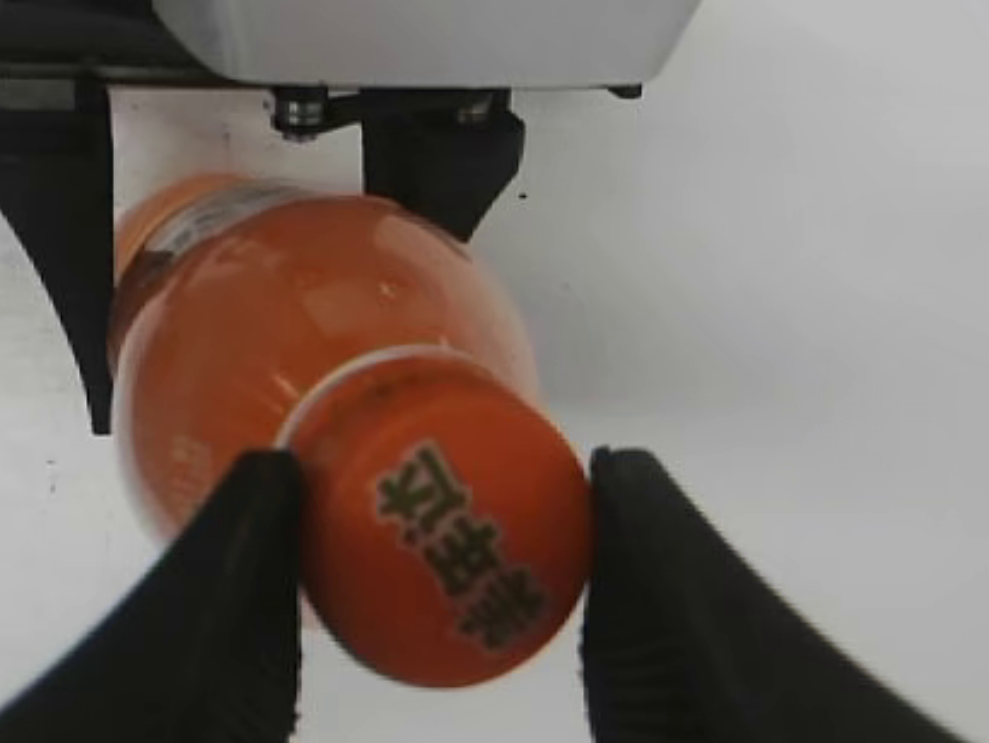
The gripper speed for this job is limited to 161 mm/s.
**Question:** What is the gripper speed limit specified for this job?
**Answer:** The specified gripper speed limit is 161 mm/s.

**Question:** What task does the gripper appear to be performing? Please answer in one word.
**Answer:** Grasping

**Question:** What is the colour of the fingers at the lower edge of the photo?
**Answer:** Black

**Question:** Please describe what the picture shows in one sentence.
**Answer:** The picture shows an orange bottle positioned between black gripper fingers against a pale surface, with dark characters printed on the top of its cap.

